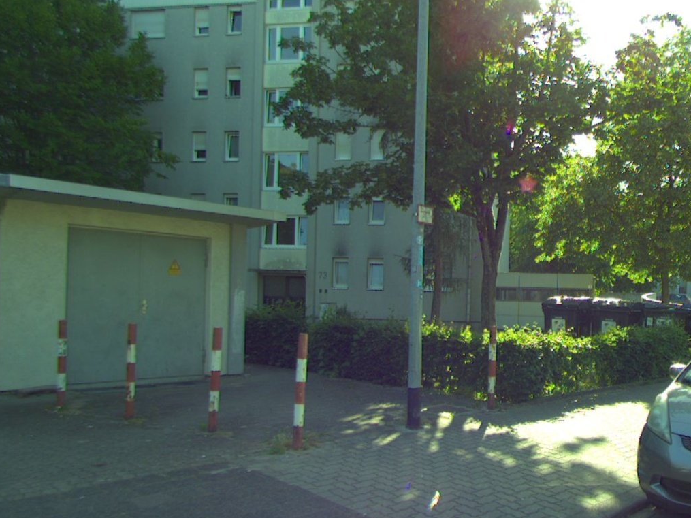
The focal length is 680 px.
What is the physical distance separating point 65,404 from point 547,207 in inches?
704

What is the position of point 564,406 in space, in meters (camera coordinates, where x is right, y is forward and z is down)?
(2.98, 8.78, 1.93)

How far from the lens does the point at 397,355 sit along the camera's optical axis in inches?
430

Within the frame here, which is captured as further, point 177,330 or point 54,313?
point 177,330

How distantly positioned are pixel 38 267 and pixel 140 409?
2794 mm

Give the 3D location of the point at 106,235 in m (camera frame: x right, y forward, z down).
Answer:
(-3.45, 10.76, -0.30)

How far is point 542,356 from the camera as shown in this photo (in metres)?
9.40

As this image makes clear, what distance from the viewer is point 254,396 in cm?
960

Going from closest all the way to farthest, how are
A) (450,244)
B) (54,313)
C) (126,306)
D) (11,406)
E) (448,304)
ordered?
(11,406)
(54,313)
(126,306)
(450,244)
(448,304)

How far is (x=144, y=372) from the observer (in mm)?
11012

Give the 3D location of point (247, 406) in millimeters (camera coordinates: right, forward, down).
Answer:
(-1219, 8884, 1817)

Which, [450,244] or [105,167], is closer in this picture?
[450,244]

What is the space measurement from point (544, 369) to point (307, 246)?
20442 mm

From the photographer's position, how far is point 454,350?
32.7 feet

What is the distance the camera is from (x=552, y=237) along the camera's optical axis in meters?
22.0

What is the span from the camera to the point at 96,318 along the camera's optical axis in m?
10.6

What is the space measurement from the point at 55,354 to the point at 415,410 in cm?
511

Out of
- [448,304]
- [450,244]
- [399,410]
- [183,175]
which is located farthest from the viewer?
[183,175]

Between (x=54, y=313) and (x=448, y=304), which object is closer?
(x=54, y=313)

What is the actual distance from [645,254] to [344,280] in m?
12.9

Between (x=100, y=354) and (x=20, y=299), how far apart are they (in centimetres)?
132

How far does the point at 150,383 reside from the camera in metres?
10.9

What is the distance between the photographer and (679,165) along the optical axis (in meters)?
21.9
